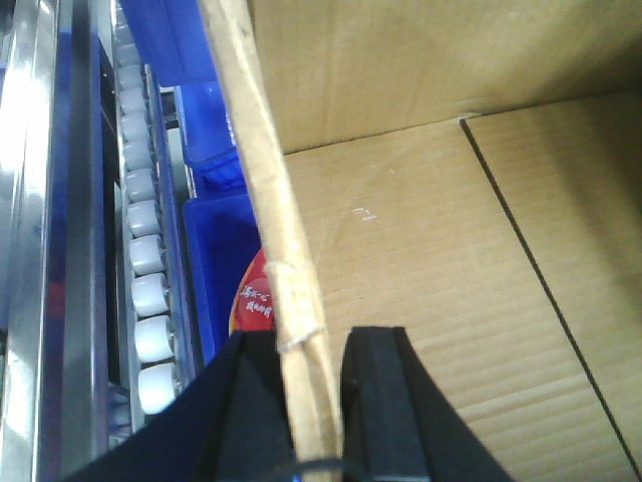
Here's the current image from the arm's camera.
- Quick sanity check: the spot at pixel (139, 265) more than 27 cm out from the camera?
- yes
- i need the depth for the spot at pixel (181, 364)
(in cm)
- 38.5 cm
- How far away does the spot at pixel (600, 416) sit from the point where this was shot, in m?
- 0.274 m
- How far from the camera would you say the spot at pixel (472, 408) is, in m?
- 0.270 m
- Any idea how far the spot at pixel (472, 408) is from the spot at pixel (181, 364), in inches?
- 8.7 in
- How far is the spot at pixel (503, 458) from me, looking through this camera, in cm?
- 26.5 cm
